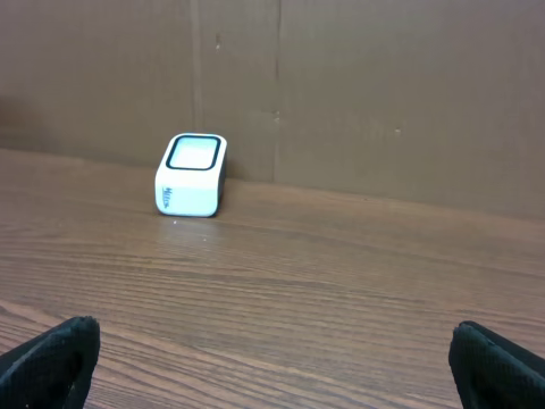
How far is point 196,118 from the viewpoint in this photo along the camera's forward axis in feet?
2.147

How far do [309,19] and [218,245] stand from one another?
35.4 centimetres

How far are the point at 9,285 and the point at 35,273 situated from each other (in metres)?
0.027

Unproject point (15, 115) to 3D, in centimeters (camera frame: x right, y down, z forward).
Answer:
(-53.5, -18.6, 76.4)

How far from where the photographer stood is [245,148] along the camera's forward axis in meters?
0.652

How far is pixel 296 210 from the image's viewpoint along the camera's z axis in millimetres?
566

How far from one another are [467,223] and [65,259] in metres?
0.549

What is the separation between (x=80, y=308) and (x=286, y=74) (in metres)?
0.433

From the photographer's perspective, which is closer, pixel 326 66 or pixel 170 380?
pixel 170 380

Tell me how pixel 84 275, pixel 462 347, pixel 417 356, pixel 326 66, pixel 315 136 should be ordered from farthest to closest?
pixel 315 136
pixel 326 66
pixel 84 275
pixel 417 356
pixel 462 347

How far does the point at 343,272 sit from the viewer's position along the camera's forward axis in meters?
0.429

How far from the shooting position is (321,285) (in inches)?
15.98

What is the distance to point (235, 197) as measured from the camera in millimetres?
606

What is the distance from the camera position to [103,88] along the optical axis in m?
0.680

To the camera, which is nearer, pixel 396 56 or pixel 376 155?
pixel 396 56

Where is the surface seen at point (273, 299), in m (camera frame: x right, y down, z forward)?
(0.001, 0.098, 0.382)

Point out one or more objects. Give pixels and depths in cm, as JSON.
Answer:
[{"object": "brown wall", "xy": [371, 92], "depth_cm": 55.8}, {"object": "white barcode scanner", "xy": [191, 174], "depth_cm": 52.1}]

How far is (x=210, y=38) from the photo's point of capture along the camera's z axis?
0.589 m
